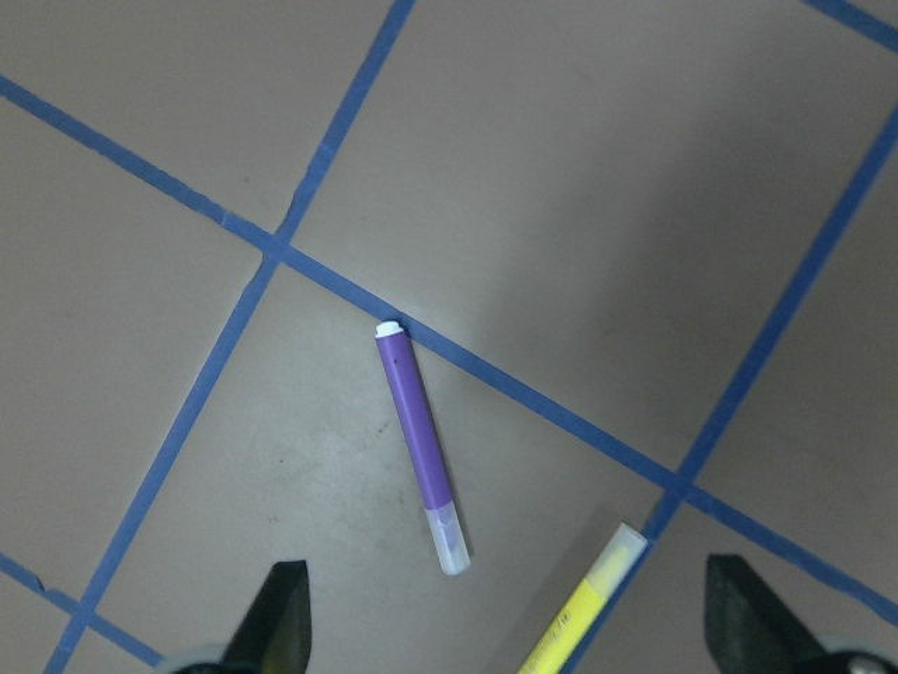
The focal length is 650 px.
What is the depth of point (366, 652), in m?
0.357
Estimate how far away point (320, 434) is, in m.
0.349
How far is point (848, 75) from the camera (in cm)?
31.2
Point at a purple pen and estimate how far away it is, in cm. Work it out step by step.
Location: (418, 447)
Edge pixels: (387, 320), (460, 572)
Span in the image = √((460 - 387)² + (572 - 320)²) = 262 px
Physical span ≈ 13.8 cm
Distance = focal length × physical span / span in the image = 650 × 13.8 / 262 = 34.2 cm
